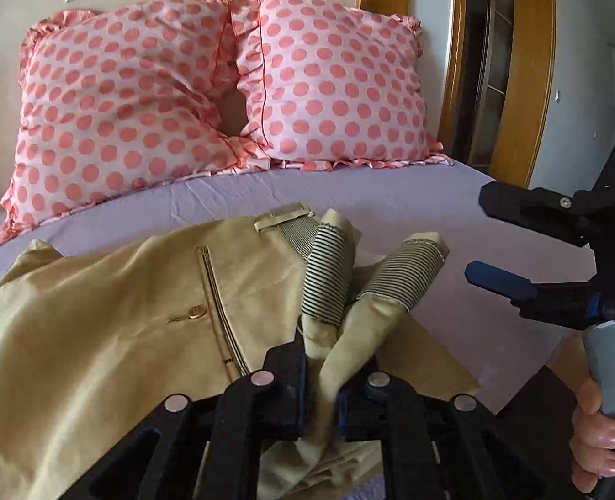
**Distance of the point at x=442, y=377 from the lens? Report lengths in centimeters.**
11.7 cm

**Give me the range from the camera to the khaki pants near x=131, y=305. Report lengths in centimeters. Write "NOT_FOUND" for anything that's not in the picture.**
15.5 cm

**Can the camera see the lavender bed sheet right now?**
Yes

